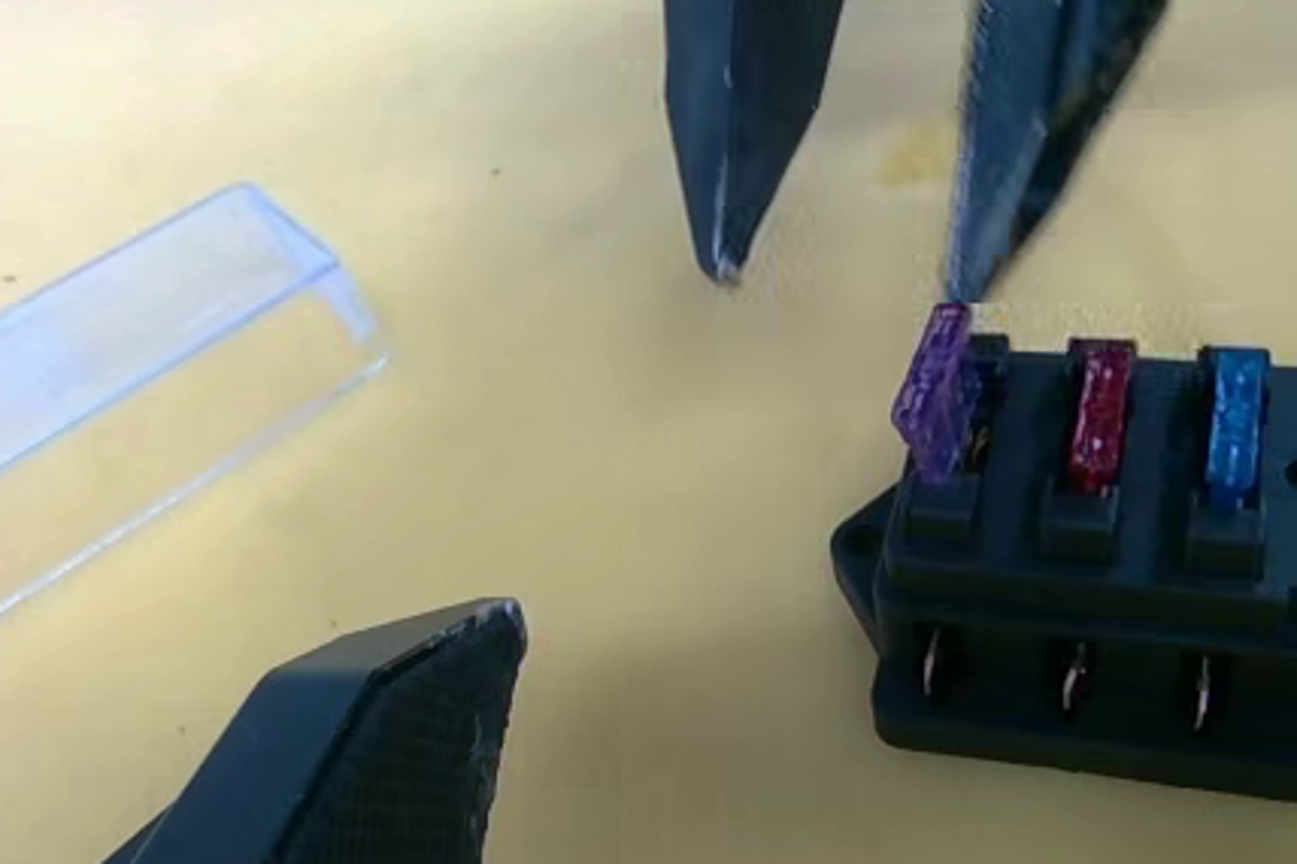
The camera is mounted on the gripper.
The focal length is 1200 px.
Could you tell me how long the purple fuse located at (934, 398) is in the real world? Tell me briefly.

Looks like 0.021m.

